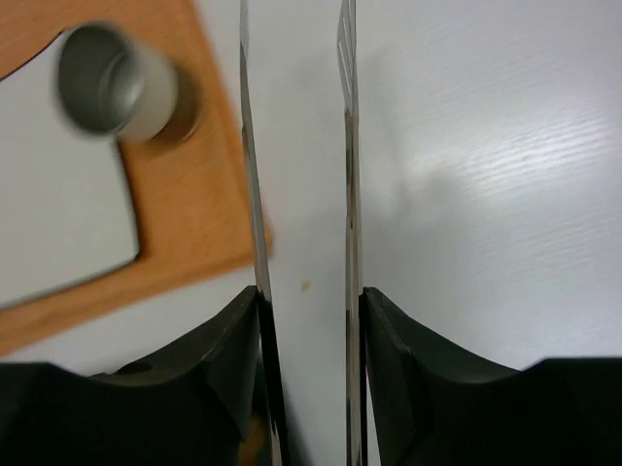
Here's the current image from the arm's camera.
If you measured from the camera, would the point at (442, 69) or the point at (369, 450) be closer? the point at (442, 69)
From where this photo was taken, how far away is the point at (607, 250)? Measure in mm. 253 millimetres
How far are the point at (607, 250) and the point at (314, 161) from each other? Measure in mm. 215 millimetres
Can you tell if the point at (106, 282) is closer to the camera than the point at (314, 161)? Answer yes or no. no
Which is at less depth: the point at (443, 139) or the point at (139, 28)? the point at (443, 139)
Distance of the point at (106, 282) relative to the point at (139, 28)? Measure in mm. 230 millimetres
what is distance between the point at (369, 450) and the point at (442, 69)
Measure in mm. 306 millimetres
